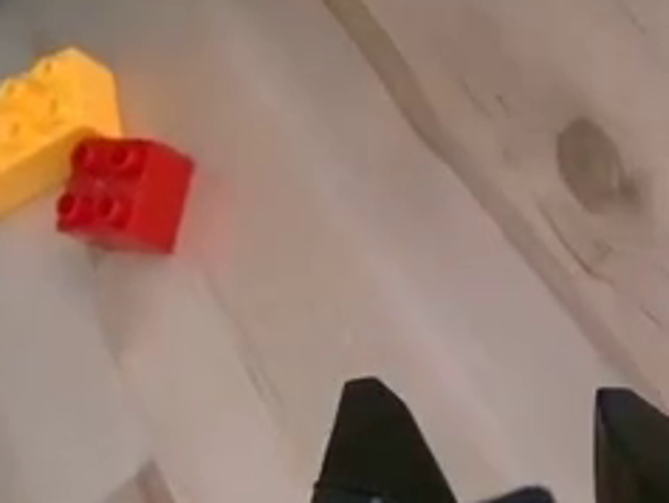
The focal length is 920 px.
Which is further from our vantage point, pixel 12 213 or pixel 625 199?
pixel 12 213

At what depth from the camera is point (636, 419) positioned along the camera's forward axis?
92 millimetres

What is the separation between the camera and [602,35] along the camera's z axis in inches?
9.74

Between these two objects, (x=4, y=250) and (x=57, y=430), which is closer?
(x=57, y=430)

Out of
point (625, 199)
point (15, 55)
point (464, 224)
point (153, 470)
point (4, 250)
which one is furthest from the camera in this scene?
point (15, 55)

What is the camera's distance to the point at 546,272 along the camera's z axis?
0.237m

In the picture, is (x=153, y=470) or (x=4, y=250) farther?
(x=4, y=250)

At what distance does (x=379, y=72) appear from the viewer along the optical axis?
0.285m

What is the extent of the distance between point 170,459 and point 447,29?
0.153 meters

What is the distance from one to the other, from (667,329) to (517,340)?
40 mm

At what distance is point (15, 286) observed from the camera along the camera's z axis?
1.120 feet

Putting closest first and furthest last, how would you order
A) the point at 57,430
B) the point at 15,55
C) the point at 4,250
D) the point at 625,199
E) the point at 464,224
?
the point at 625,199 → the point at 464,224 → the point at 57,430 → the point at 4,250 → the point at 15,55

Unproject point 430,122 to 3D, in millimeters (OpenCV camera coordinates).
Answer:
(29, -38, 270)

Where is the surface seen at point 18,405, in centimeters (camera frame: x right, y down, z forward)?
(-10.1, 5.1, 32.5)

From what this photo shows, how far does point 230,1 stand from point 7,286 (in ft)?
0.411

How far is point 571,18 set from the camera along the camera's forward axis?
0.254 metres

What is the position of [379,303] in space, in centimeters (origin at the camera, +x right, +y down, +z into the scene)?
(1.4, 1.5, 26.2)

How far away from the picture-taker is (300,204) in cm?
28.6

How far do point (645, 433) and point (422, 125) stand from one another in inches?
7.52

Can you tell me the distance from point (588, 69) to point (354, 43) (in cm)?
7.9

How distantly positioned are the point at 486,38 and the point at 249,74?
0.277 ft

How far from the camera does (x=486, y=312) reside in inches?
9.58

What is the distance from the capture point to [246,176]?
301 mm
